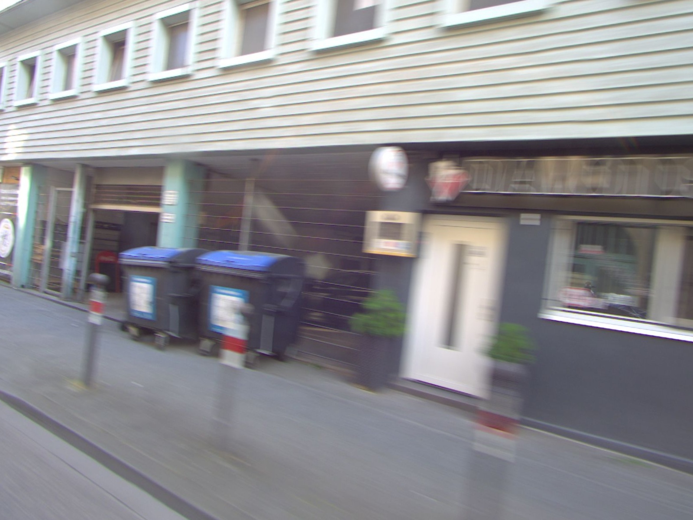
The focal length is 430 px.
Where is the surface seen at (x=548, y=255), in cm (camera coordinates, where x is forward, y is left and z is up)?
(446, -216, 4)

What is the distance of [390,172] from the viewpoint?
16.6 ft

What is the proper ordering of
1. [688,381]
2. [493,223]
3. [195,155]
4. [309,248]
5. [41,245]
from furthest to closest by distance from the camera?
[309,248] → [41,245] → [195,155] → [493,223] → [688,381]

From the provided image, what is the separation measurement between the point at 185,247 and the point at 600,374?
684 centimetres

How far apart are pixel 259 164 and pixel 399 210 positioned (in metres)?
2.69

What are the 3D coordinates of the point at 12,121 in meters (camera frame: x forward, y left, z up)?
(11.24, 8.36, 3.34)

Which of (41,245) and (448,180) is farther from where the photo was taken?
(41,245)

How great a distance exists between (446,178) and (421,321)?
5.75 feet

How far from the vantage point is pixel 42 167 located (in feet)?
35.0

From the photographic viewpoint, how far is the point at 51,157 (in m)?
10.00

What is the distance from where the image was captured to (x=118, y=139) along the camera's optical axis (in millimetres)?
8541

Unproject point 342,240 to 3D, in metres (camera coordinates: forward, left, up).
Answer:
(19.01, 0.15, 0.81)

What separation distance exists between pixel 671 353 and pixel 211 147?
660 cm

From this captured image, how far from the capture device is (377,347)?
506 cm

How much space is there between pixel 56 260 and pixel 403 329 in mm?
9763

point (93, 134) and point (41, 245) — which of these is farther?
point (41, 245)

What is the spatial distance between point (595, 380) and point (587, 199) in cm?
176

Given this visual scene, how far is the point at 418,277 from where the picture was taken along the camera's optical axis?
18.1ft

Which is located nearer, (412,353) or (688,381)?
(688,381)

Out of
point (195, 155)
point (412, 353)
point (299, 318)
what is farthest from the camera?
point (195, 155)

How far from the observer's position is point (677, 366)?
3.80 metres

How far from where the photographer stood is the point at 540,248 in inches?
178

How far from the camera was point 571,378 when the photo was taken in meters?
4.27
